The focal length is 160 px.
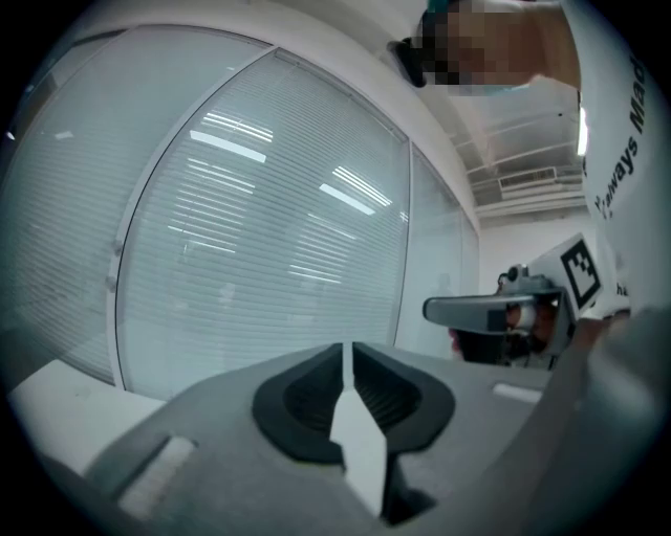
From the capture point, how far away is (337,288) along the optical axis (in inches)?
25.66

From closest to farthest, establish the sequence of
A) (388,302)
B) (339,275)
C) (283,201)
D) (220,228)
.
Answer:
1. (220,228)
2. (283,201)
3. (339,275)
4. (388,302)

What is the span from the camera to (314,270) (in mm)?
589

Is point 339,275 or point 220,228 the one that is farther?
point 339,275

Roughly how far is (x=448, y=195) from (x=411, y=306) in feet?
5.216

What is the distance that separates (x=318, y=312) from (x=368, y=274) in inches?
12.26

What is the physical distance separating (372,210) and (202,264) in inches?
29.96

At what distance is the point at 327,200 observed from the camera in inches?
24.57

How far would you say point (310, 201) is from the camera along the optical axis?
1.896 feet

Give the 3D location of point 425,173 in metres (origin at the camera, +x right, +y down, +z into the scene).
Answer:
(0.838, -0.913, 1.279)

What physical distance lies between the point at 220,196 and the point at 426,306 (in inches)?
22.31

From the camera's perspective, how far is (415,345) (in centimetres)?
105.6

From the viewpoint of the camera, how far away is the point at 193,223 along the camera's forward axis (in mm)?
349

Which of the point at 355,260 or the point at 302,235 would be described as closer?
the point at 302,235

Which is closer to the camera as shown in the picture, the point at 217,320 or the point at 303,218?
the point at 217,320

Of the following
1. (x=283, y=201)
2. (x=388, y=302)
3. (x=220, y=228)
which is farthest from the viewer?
(x=388, y=302)

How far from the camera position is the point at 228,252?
412 millimetres

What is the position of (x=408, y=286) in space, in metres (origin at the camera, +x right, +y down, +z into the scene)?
(0.462, 0.123, 0.985)

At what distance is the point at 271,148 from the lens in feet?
1.555

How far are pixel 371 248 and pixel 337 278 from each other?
256mm

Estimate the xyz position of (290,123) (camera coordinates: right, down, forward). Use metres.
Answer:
(-0.199, -0.614, 0.515)

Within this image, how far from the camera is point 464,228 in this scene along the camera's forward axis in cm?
202.3

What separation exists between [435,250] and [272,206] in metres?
1.343
